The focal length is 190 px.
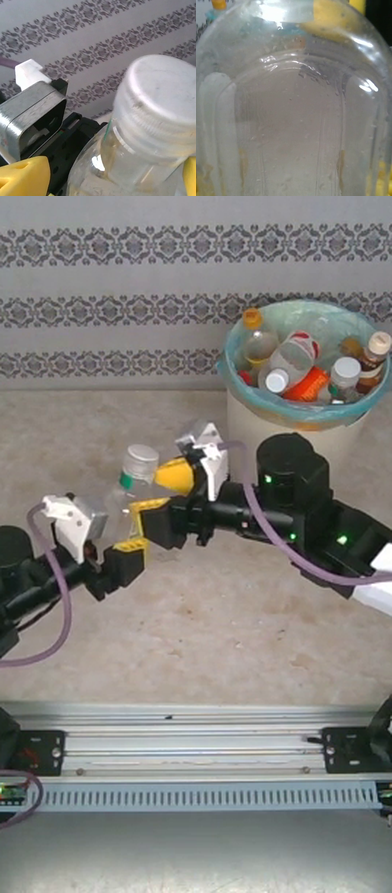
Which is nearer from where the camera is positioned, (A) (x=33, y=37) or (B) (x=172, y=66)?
(B) (x=172, y=66)

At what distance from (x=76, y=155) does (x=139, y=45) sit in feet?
1.90

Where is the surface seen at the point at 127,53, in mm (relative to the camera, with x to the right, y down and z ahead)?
(107, -160, 690)

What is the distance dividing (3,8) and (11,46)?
3.96 inches

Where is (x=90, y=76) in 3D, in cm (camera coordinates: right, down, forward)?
(-2.5, -7.6, 69.5)

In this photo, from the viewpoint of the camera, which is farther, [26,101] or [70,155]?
[70,155]

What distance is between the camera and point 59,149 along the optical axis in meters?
0.17

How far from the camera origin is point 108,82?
2.387 feet

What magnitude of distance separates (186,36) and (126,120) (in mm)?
771

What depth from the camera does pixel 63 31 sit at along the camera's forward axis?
1.953 ft

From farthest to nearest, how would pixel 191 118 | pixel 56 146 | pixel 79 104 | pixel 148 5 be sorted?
pixel 79 104 → pixel 148 5 → pixel 56 146 → pixel 191 118

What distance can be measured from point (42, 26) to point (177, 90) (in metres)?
0.57

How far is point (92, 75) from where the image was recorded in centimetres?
69.4

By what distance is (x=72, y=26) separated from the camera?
593 mm

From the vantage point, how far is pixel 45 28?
576mm

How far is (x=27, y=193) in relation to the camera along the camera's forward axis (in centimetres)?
7.6

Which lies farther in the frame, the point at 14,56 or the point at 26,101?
the point at 14,56

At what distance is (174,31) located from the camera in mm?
698

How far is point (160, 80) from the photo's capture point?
73mm

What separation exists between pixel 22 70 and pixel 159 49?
2.162 ft

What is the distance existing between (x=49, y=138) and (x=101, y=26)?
518 millimetres

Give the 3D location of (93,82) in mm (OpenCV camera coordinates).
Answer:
(-17, -56, 709)

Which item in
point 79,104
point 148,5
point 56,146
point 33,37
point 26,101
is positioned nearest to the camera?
point 26,101
